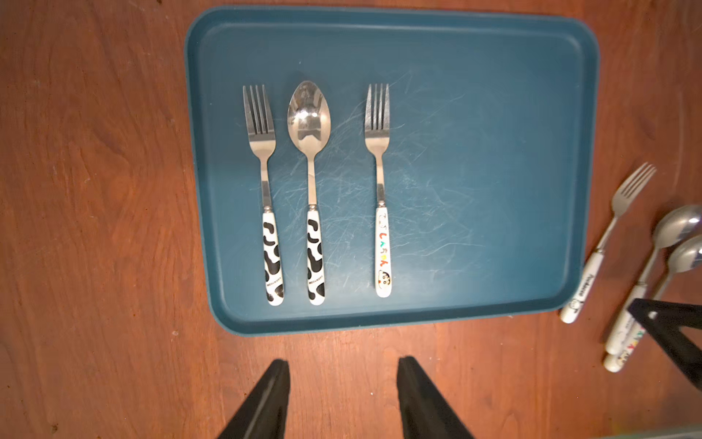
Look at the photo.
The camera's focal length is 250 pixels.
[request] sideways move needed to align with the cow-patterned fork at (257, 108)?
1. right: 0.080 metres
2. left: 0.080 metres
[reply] 2
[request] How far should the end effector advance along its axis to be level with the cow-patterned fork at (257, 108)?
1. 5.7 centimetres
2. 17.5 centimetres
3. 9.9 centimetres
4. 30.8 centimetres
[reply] 2
